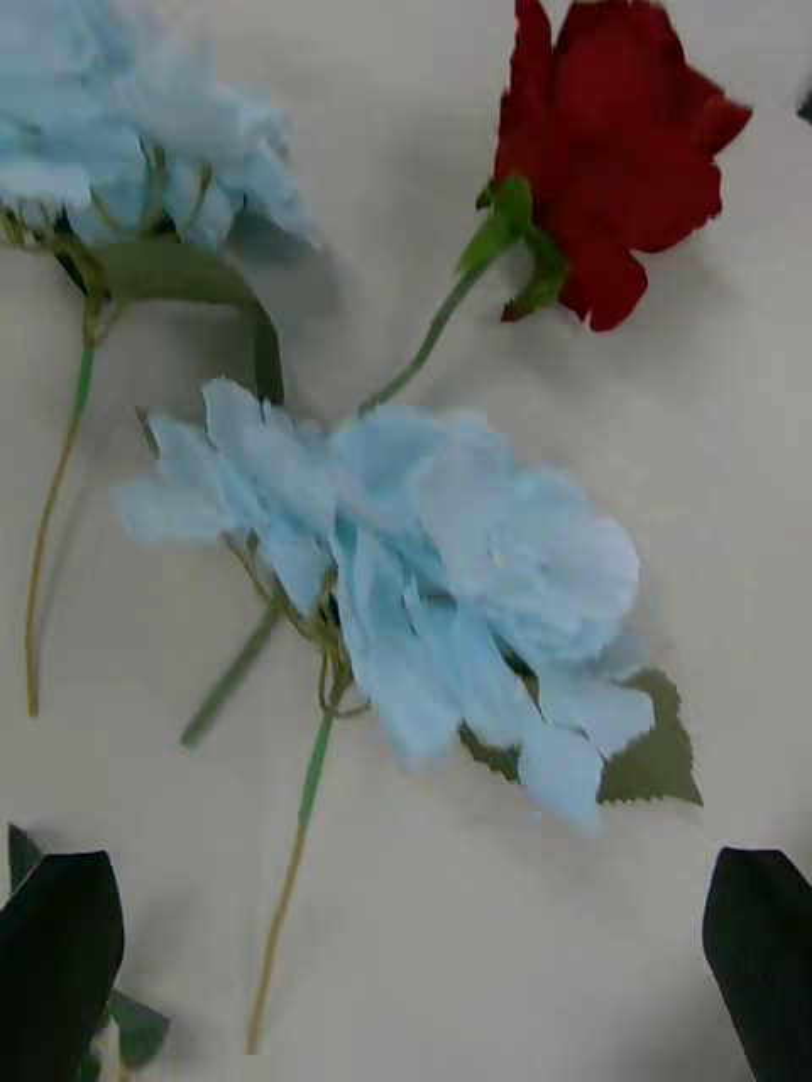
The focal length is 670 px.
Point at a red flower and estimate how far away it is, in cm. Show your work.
Location: (618, 154)
Endpoints: (498, 148), (719, 180)
Size in the image = √((719 − 498)² + (180 − 148)²) = 223 px
Real size ≈ 6.7 cm
Distance from the camera = focal length × real size / size in the image = 670 × 6.7 / 223 = 20.1 cm
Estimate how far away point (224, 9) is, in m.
0.29
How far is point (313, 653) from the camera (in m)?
0.28
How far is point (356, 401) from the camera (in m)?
0.28
